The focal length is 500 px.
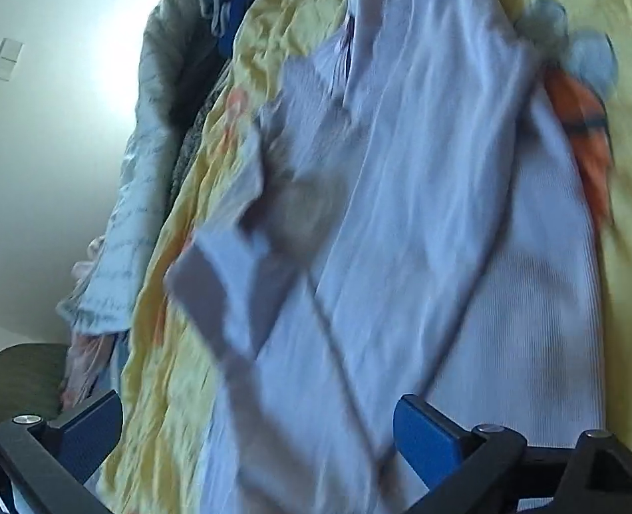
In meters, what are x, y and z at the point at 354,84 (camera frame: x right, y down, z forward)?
(0.029, -0.122, 0.338)

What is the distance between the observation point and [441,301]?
0.203 metres

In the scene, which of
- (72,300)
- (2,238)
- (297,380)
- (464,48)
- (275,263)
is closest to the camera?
(464,48)

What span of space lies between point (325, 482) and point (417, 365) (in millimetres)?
77

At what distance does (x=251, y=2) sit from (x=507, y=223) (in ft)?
2.059

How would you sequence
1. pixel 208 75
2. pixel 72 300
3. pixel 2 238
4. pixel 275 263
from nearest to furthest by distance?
1. pixel 275 263
2. pixel 208 75
3. pixel 72 300
4. pixel 2 238

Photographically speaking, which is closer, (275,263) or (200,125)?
(275,263)

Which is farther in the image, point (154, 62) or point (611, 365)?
point (154, 62)

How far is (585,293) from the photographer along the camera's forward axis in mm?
146

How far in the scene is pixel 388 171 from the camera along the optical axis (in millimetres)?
270

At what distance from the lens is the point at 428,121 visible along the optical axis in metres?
0.249

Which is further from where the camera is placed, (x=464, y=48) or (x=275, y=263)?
(x=275, y=263)

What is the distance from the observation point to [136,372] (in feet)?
2.148

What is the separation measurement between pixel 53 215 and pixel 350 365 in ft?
6.835

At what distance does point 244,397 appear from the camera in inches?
12.52

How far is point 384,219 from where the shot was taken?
0.852 ft

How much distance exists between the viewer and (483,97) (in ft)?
0.687

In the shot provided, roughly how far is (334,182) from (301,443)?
16.3cm

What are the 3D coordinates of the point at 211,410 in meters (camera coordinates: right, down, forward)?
(-0.081, 0.121, 0.373)

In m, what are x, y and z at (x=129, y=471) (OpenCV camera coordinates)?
(-0.231, 0.271, 0.551)

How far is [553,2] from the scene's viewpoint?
191 millimetres

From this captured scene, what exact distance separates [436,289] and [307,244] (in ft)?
0.428

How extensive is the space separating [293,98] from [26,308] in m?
2.127
